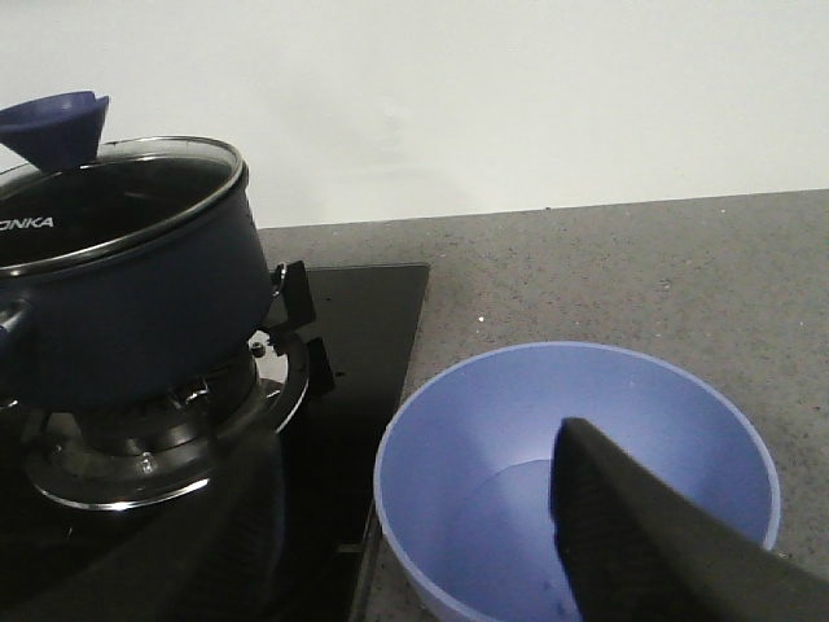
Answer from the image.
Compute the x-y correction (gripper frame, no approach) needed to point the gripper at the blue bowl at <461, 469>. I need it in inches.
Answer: 0.9 inches right; 4.7 inches down
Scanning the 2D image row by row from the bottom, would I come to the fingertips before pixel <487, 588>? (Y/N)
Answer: N
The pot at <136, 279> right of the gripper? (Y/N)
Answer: N
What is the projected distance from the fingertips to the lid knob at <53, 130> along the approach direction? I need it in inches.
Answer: 9.3 inches
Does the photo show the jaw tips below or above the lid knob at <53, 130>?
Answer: below
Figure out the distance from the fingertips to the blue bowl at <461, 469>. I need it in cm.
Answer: 20.6 centimetres
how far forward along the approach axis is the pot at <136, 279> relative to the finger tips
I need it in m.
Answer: 0.183 metres
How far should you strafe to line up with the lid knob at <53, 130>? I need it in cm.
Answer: 18.2 centimetres left
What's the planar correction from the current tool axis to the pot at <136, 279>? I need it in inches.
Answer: 5.1 inches left; 1.0 inches down
